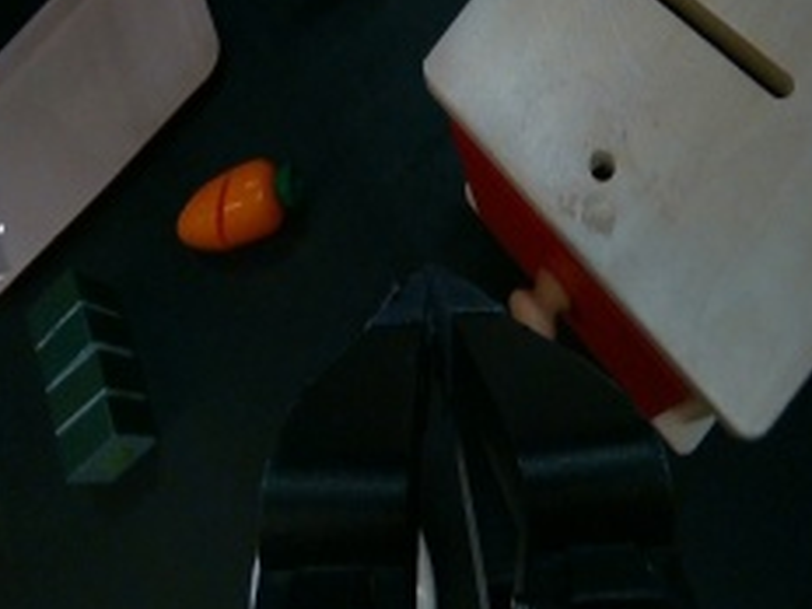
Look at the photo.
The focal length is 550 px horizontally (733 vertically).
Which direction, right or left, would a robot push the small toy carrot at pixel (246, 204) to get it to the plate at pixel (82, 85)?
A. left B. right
A

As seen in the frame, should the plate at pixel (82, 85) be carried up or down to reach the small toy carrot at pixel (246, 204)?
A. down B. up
A

